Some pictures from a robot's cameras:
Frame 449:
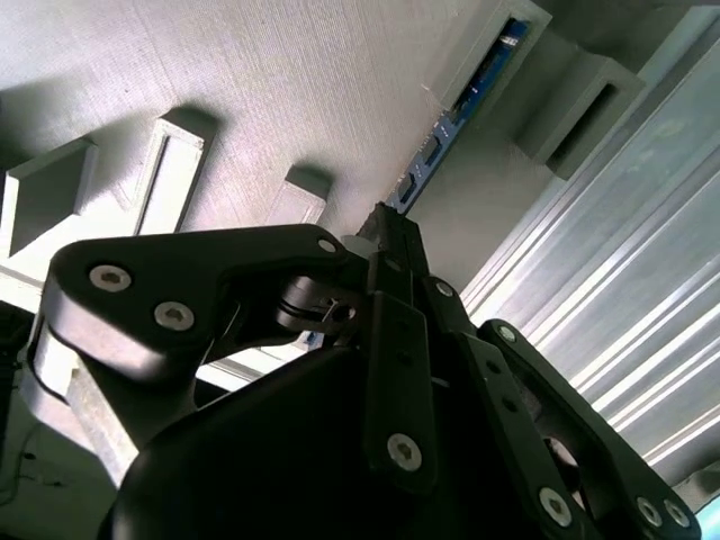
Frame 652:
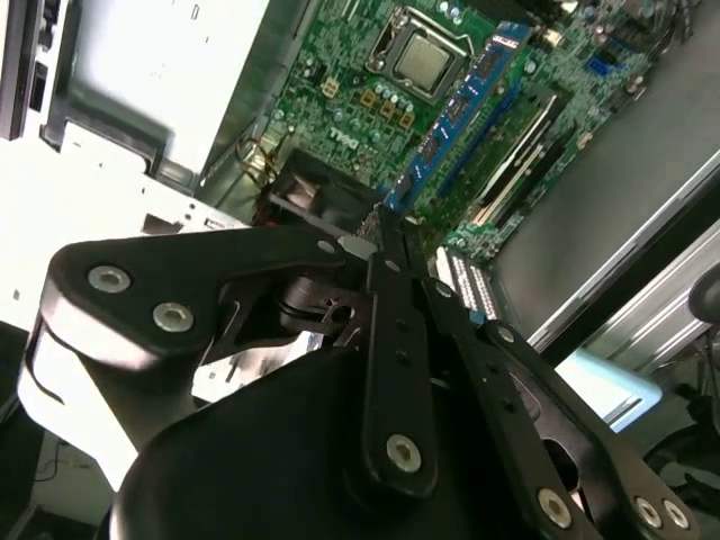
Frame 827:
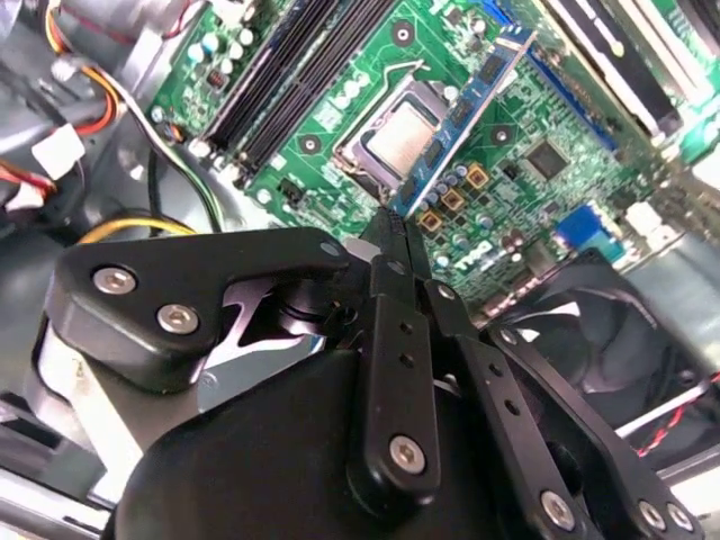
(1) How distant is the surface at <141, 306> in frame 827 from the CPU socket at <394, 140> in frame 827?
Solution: Roughly 0.194 m in a straight line.
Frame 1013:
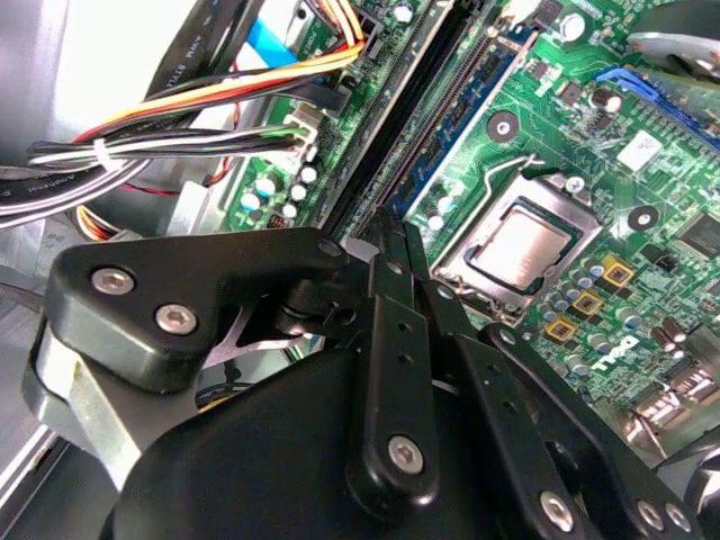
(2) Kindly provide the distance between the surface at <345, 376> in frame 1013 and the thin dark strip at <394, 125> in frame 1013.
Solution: Estimated: 0.113 m.
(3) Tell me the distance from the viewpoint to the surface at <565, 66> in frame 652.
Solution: About 0.345 m.
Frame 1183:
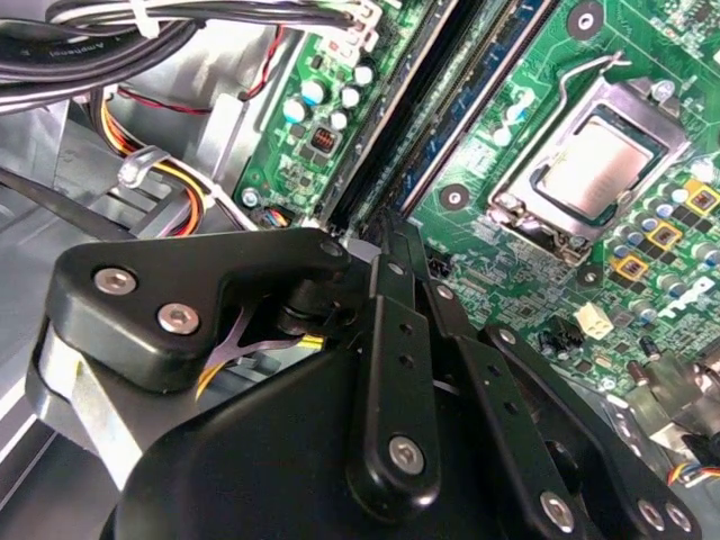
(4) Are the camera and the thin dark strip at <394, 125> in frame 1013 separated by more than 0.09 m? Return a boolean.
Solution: true
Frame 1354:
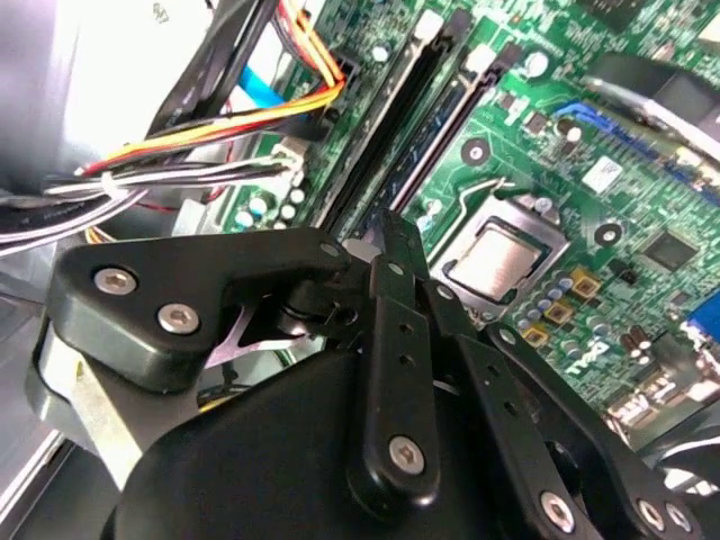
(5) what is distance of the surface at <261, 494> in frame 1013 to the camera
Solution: Estimated at 0.058 m.
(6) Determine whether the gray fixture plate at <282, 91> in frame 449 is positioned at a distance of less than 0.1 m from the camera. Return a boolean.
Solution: false
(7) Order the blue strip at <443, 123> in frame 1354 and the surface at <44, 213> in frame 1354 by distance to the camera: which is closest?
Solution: Going with the surface at <44, 213> in frame 1354.
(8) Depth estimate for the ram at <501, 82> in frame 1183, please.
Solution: The depth is 0.158 m.
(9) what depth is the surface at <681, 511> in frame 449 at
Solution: Roughly 0.088 m.
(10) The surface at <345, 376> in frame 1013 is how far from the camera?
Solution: 0.085 m from the camera.
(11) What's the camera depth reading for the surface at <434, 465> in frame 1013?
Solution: Roughly 0.067 m from the viewpoint.
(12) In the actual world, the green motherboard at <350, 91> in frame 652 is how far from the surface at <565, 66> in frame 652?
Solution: roughly 0.169 m
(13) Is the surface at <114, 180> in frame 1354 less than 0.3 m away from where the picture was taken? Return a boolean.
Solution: true
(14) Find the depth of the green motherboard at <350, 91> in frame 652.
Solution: The green motherboard at <350, 91> in frame 652 sits about 0.362 m away.
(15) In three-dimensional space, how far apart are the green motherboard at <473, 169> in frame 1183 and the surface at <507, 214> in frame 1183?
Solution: approx 0.025 m
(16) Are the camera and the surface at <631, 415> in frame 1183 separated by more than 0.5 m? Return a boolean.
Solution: false
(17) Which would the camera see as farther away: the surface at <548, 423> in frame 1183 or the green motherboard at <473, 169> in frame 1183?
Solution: The green motherboard at <473, 169> in frame 1183 is further.
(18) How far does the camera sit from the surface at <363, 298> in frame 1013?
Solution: Maybe 0.111 m.
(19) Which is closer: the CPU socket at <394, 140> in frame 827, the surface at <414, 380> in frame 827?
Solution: The surface at <414, 380> in frame 827 is closer to the camera.
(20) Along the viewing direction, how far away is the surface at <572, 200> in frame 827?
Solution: It's about 0.262 m away.
